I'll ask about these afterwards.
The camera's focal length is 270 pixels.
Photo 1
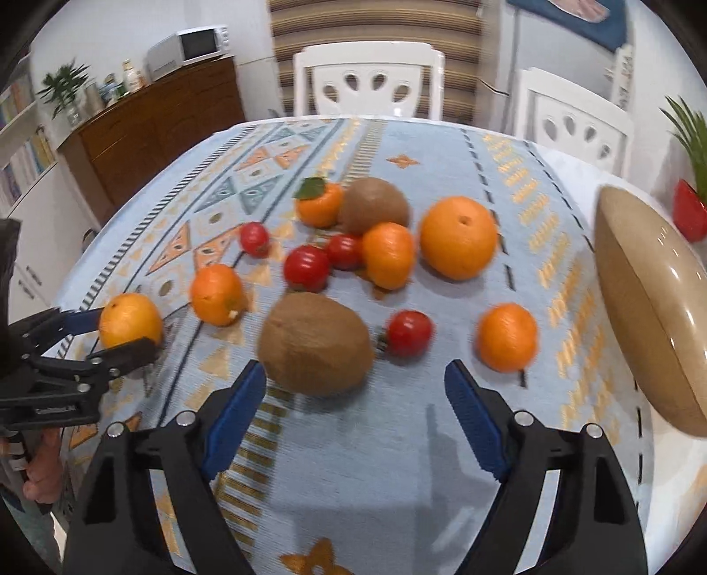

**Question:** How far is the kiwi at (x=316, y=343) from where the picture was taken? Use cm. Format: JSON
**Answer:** {"answer_cm": 12.2}

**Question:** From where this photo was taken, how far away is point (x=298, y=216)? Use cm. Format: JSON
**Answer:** {"answer_cm": 23.5}

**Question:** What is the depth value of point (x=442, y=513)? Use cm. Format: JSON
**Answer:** {"answer_cm": 10.4}

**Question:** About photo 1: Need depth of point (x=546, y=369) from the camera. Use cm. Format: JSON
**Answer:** {"answer_cm": 14.8}

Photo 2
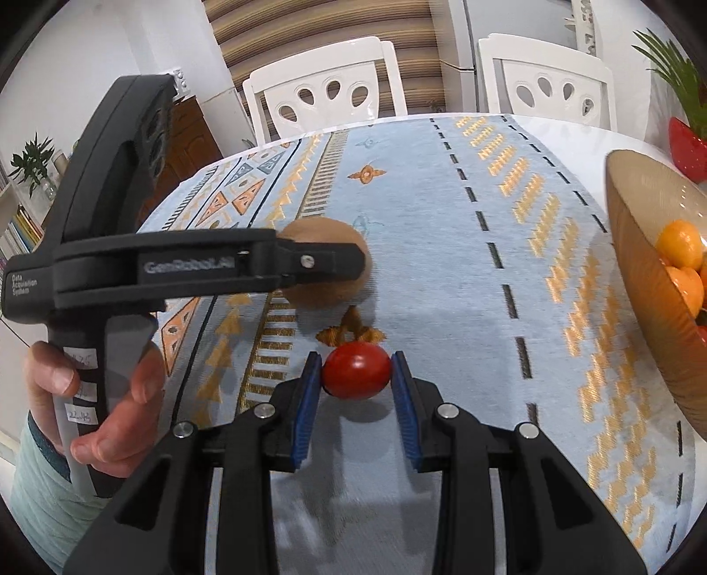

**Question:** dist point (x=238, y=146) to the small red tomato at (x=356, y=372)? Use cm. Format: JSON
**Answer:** {"answer_cm": 207.1}

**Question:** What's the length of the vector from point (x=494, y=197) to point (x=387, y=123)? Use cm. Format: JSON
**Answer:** {"answer_cm": 26.9}

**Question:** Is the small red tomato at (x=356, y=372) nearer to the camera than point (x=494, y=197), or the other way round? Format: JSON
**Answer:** {"answer": "small red tomato at (x=356, y=372)"}

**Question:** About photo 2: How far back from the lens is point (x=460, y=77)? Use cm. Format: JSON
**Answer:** {"answer_cm": 72.5}

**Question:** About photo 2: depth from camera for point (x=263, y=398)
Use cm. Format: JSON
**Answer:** {"answer_cm": 15.3}

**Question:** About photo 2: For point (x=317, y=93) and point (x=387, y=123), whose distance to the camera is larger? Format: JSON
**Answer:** {"answer": "point (x=317, y=93)"}

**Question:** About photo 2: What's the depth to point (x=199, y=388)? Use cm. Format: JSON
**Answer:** {"answer_cm": 16.6}

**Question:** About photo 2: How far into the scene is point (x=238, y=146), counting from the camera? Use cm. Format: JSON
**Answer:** {"answer_cm": 165.0}

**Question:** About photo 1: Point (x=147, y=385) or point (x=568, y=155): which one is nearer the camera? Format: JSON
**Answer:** {"answer": "point (x=147, y=385)"}

